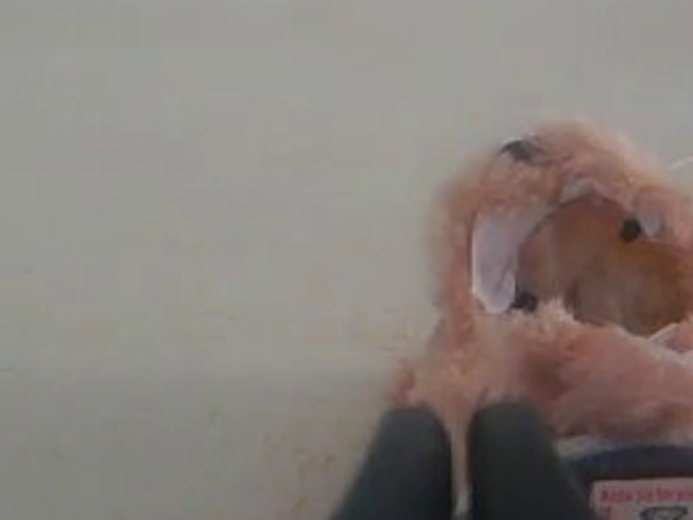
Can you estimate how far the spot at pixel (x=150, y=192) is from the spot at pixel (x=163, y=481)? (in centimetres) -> The Euclidean distance from the spot at pixel (x=163, y=481) to the spot at pixel (x=150, y=192) measures 14.5 cm.
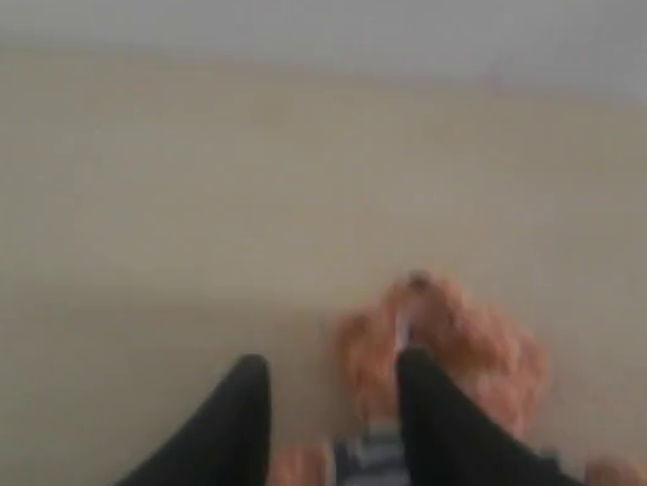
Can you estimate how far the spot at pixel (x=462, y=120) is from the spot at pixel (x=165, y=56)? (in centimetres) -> The Euclidean distance from the spot at pixel (x=165, y=56) to the spot at pixel (x=462, y=120) measures 28.8 cm.
